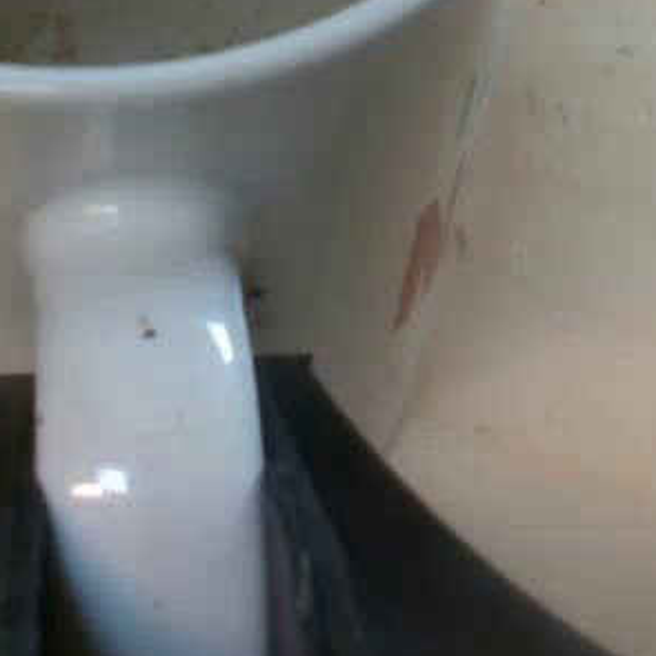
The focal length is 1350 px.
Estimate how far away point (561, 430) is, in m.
0.18
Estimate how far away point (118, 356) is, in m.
0.10
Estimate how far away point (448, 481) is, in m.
0.18
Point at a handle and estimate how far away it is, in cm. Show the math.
Pixel: (150, 432)
Opposite edges: (39, 430), (257, 421)
Span in the image = √((257 - 39)² + (430 - 421)²) = 218 px
Real span ≈ 1.5 cm
Distance from the camera = focal length × real span / span in the image = 1350 × 1.5 / 218 = 9.3 cm
